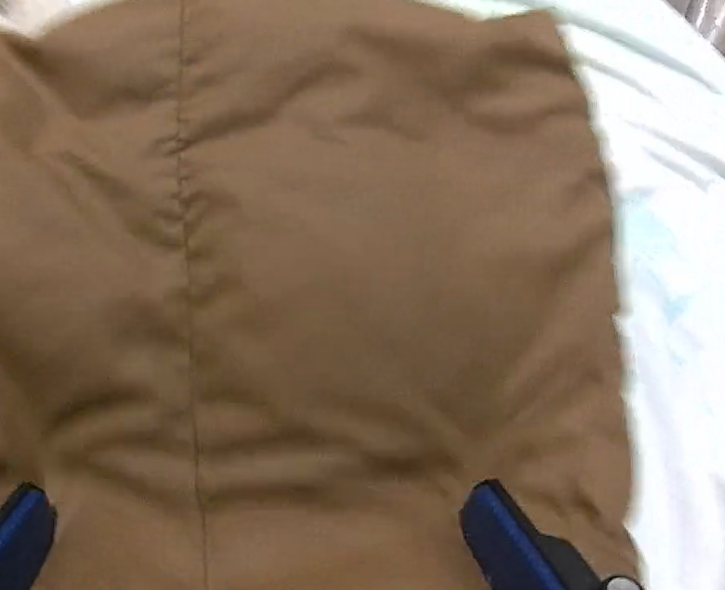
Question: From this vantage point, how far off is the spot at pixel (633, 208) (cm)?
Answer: 23.2 centimetres.

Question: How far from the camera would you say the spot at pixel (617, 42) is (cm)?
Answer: About 33.5 centimetres.

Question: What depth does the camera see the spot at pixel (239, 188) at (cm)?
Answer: About 11.6 centimetres from the camera.

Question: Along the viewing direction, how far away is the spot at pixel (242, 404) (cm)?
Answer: It's 11.6 centimetres away.

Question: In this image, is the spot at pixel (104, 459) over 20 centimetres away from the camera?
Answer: no

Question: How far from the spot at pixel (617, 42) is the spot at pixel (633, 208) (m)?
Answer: It's about 0.205 metres.

